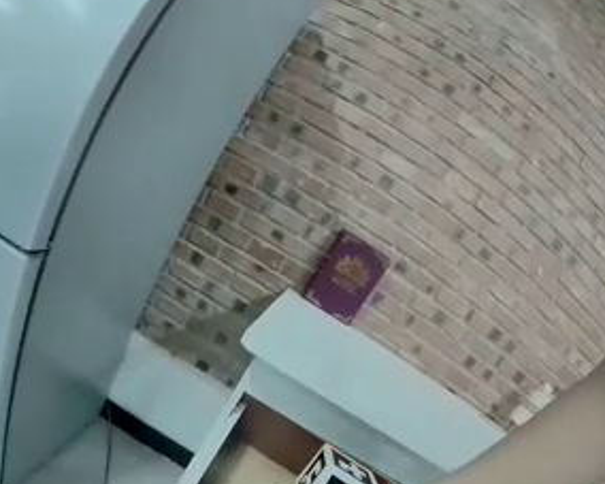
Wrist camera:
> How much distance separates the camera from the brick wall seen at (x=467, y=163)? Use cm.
I'd estimate 94.6 cm.
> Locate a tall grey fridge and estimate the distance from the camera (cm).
(x=43, y=120), 35.3 cm
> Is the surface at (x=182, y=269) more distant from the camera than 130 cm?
Nope.
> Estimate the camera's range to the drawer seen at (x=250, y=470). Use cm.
Depth: 43.1 cm.
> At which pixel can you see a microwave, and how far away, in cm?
I don't see the microwave anywhere in the frame.
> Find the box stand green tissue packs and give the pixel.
I'd need a view that shows the box stand green tissue packs, and this one doesn't.
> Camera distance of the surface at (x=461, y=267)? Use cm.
Roughly 93.7 cm from the viewpoint.
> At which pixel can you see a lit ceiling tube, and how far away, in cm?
No lit ceiling tube in view, so I can't say.
